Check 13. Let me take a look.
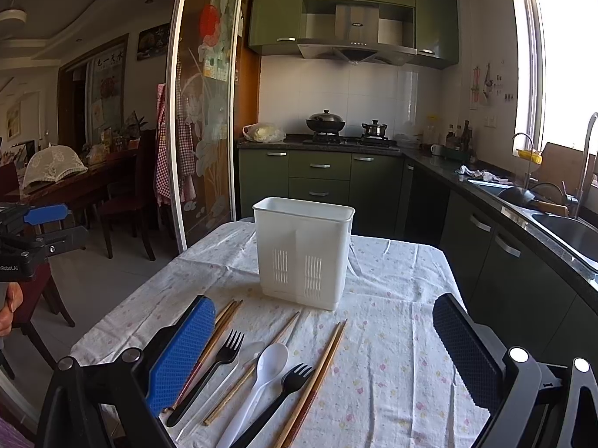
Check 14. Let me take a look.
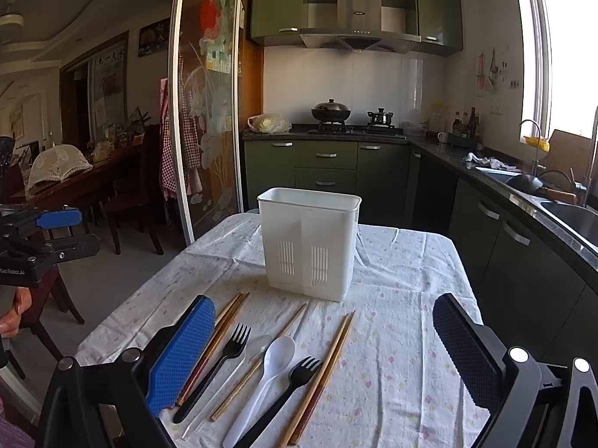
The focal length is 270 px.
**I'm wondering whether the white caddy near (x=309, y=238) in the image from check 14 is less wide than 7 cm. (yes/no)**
No.

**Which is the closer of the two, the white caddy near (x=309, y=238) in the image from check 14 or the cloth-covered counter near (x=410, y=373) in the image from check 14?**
The cloth-covered counter.

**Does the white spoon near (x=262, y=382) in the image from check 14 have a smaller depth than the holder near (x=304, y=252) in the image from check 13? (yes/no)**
Yes.

